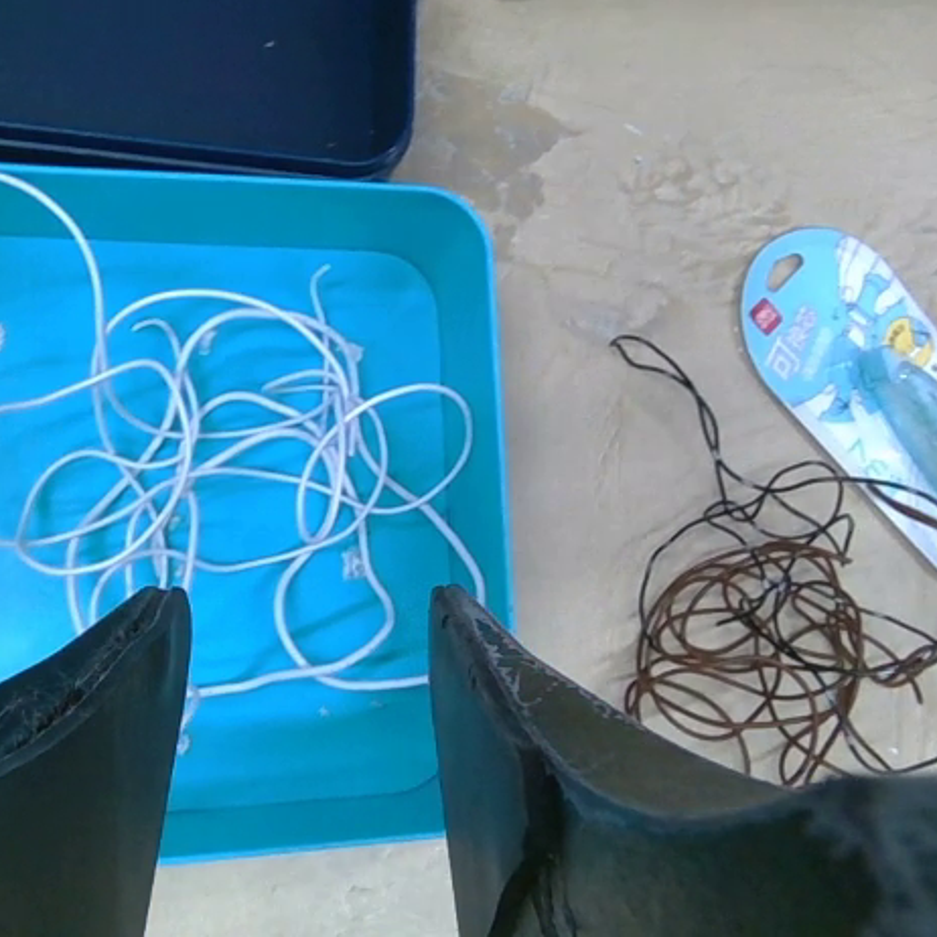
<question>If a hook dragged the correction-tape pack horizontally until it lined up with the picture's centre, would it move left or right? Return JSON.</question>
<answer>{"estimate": "left"}</answer>
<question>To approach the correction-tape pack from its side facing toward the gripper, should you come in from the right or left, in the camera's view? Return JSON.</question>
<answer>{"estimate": "left"}</answer>
